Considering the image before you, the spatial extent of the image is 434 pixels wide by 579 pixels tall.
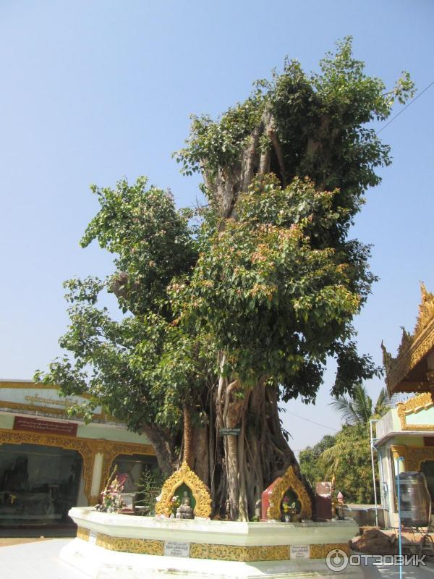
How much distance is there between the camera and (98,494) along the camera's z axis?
13492 millimetres

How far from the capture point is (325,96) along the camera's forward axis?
349 inches

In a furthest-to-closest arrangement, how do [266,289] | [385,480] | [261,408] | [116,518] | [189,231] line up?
1. [385,480]
2. [189,231]
3. [261,408]
4. [116,518]
5. [266,289]

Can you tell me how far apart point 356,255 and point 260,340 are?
13.1ft

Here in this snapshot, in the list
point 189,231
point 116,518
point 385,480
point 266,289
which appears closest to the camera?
point 266,289

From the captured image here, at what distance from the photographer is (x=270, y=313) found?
21.7ft

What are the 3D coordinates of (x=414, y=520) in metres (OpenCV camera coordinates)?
(3.58, 4.18, 8.69)

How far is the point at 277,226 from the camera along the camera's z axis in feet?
25.4

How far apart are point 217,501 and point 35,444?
7.86 metres

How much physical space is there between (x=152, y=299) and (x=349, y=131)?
16.5ft

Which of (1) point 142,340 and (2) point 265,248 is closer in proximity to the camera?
(2) point 265,248

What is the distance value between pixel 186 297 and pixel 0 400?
8280 mm

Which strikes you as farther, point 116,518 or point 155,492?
point 155,492

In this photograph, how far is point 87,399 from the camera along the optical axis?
13695mm

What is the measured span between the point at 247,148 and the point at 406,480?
698 centimetres

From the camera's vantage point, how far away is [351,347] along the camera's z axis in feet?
31.8

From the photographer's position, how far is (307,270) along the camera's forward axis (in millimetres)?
6422

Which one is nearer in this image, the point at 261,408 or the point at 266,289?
the point at 266,289

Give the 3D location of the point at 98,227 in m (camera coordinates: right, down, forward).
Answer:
(-2.59, -1.36, 10.52)

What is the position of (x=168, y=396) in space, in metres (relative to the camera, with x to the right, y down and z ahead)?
(-0.77, 1.70, 7.66)

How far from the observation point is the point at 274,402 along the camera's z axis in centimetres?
904

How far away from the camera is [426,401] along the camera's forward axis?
13258 mm

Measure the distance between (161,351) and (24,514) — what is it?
30.8 feet
